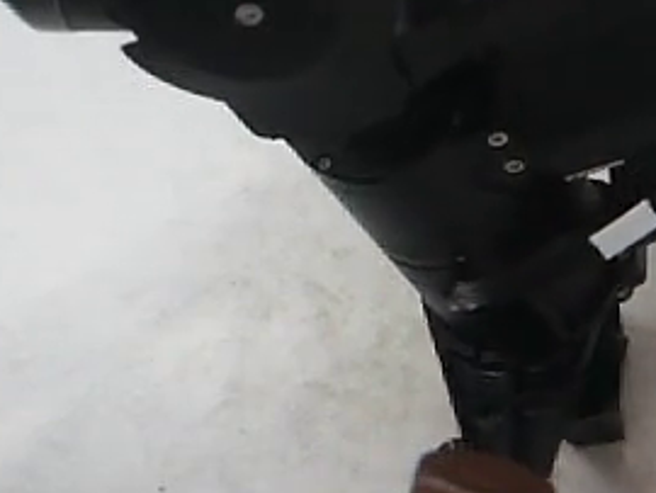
The point at (535, 384) has a depth from the camera of 35.1 centimeters.
The point at (368, 8) has a depth from the camera of 24.8 centimeters.
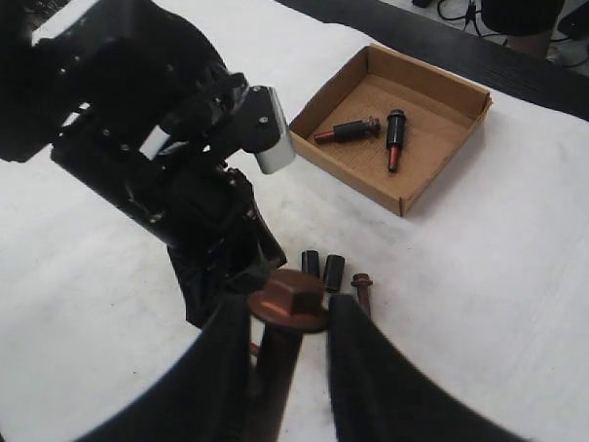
The point at (168, 301) has a depth from the camera of 49.9 centimeters.
The point at (263, 40) has a depth from the camera of 64.3 centimeters.
